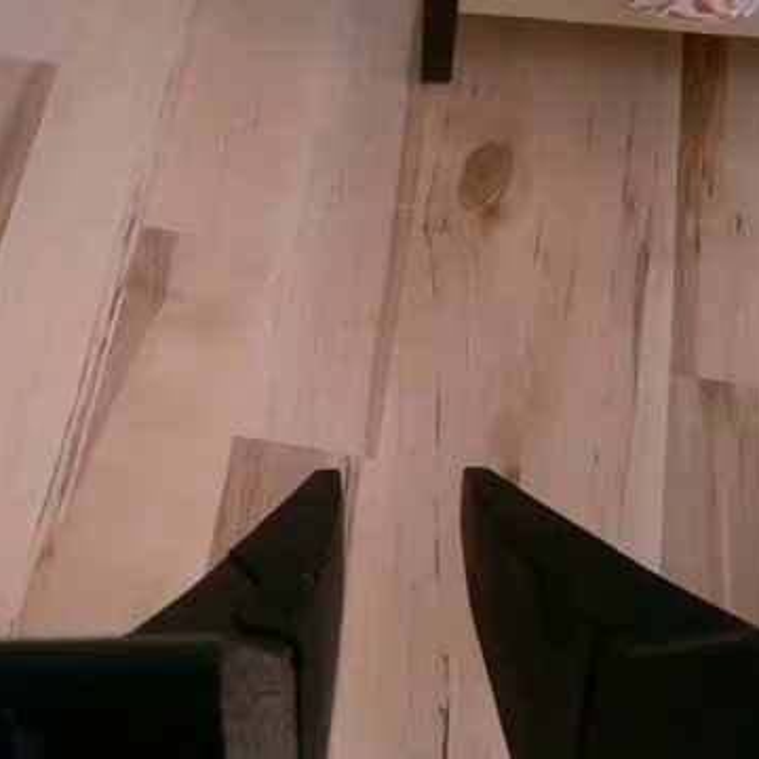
### What is the current distance between the fingertips and the black frame leg located at (441,53)? Reply in plain English.
The black frame leg located at (441,53) is 7.5 inches away.

